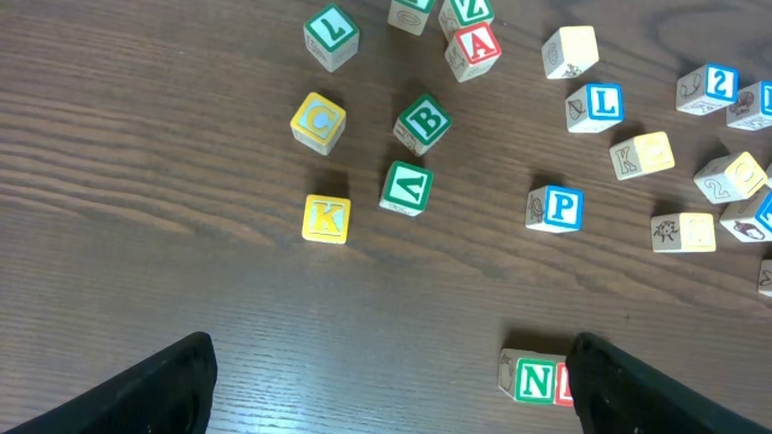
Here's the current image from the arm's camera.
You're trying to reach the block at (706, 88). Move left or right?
From what I can see, right.
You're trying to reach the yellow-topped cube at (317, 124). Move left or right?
From what I can see, left.
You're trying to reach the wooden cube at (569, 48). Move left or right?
From what I can see, right.
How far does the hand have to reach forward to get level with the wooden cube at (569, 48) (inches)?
Looks like 10.4 in.
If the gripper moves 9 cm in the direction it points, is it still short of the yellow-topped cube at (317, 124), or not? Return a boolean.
True
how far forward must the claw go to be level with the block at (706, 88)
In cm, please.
Estimated 26.5 cm.
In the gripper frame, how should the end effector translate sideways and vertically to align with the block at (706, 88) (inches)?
The gripper should go 10.4 in right and 1.1 in up.
